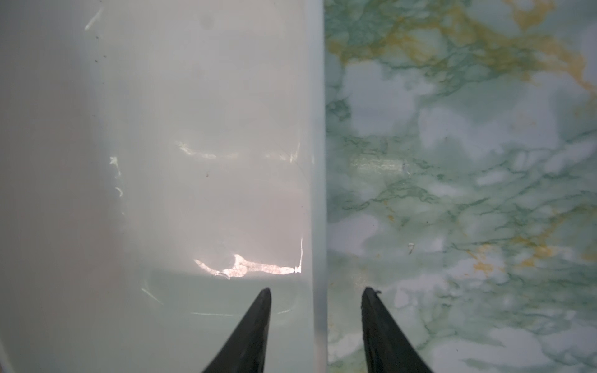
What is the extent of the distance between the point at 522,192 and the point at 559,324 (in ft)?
0.343

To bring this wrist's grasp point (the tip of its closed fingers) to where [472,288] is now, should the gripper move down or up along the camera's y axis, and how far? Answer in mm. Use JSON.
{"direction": "down", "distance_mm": 22}

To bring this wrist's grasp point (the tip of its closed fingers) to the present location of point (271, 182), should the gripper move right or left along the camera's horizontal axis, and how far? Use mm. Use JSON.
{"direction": "left", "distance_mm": 26}

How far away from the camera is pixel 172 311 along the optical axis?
0.537 feet

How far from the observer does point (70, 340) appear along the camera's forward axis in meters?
0.123

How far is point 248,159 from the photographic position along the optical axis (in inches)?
5.39

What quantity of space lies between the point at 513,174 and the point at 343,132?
111 mm

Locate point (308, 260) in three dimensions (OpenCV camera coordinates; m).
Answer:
(-0.003, 0.052, 0.149)

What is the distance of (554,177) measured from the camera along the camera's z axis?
0.437ft

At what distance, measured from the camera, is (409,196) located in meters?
0.139

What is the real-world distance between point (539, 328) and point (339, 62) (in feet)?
0.754

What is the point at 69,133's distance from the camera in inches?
4.90

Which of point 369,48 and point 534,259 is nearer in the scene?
point 369,48

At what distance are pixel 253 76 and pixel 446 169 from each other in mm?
133

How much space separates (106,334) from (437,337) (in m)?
0.234

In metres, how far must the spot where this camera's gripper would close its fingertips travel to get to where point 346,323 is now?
0.089

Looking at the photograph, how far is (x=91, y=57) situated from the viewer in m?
0.129

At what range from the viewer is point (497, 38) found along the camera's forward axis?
0.120m

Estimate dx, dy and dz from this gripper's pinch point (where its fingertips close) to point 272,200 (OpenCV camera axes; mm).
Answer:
(-26, -39, 47)

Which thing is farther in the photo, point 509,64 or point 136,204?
point 136,204

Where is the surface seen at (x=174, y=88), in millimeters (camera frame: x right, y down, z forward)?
(-87, -55, 131)

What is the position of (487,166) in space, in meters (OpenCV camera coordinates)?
(0.111, -0.009, 0.134)

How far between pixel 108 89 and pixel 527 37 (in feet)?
0.836

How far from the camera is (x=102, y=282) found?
0.465ft
